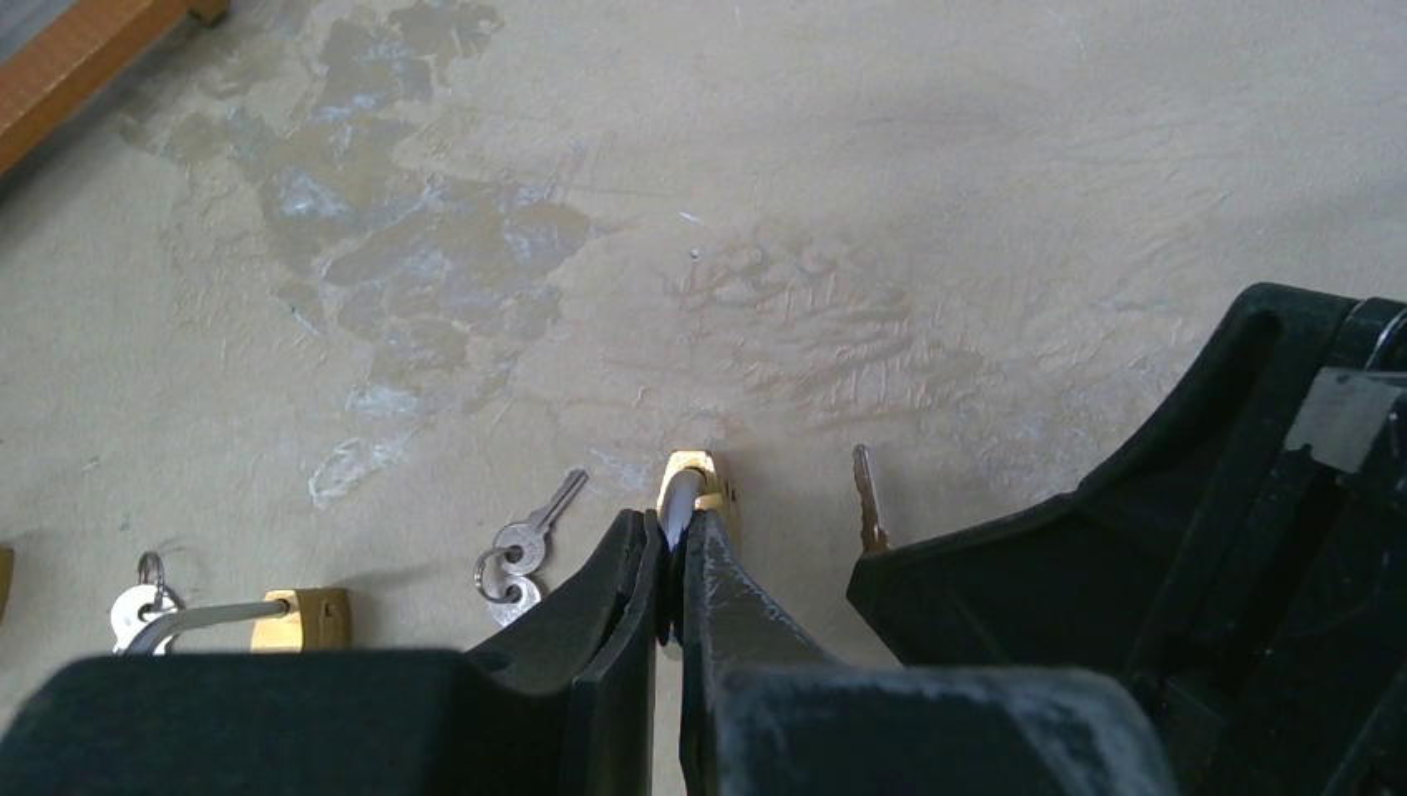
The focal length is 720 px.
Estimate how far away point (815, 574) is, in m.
0.202
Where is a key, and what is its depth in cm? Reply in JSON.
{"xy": [520, 538], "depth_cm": 20.2}
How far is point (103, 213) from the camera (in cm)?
22.2
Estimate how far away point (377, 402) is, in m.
0.210
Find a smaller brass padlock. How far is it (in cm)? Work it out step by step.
Position in the image: (314, 626)
Opposite edges: (258, 620), (350, 620)
Span in pixels = 350 - 258 = 92 px
True span ~ 2.3 cm
Distance from the camera = focal length * true span / span in pixels = 720 * 2.3 / 92 = 18.0 cm
